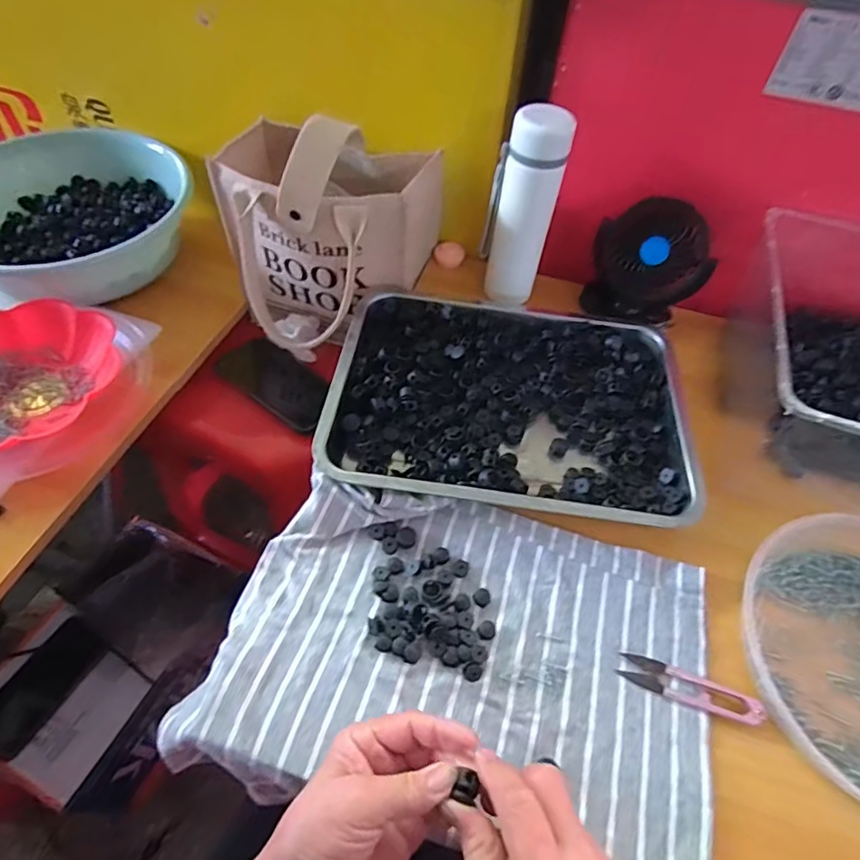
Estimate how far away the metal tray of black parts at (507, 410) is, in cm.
54.3
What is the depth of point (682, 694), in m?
0.394
